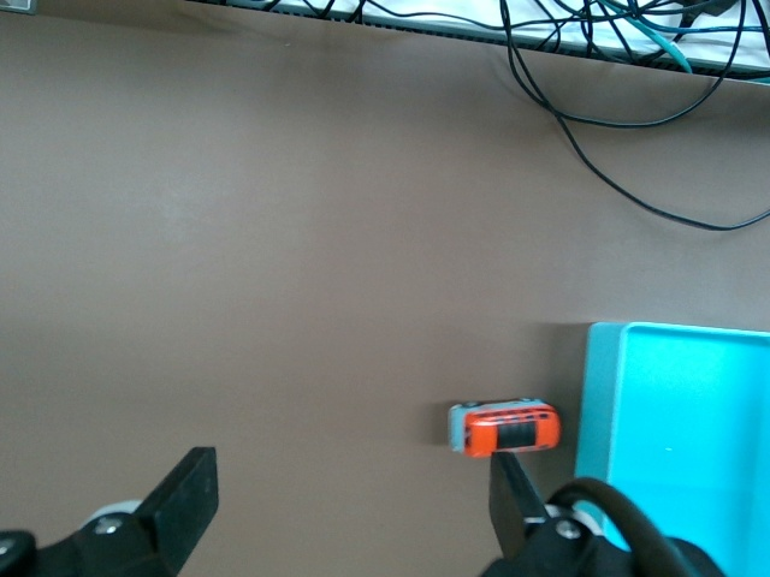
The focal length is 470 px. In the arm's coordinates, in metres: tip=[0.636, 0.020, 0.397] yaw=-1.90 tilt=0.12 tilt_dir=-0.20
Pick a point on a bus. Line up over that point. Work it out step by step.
Bus: at (505, 428)
Going straight down, the gripper lands at: (381, 340)
Error right in the picture ≈ 0.134 m
Error up in the picture ≈ -0.088 m
Picture right, in the arm's axes = (cos(yaw), sin(yaw)) = (cos(-1.90), sin(-1.90)) = (-0.323, -0.946)
Picture up, in the arm's axes = (-sin(yaw), cos(yaw)) = (0.946, -0.323)
Move = error right × picture right + error up × picture up = 0.134 × (-0.323, -0.946) + (-0.088) × (0.946, -0.323) = (-0.127, -0.098) m
New position = tip + move = (0.636, 0.020) + (-0.127, -0.098) = (0.509, -0.078) m
Distance to move = √((-0.127)² + (-0.098)²) = 0.160 m
Lined up before moving (within 0.02 m)? 0.160 ≥ 0.02, so no
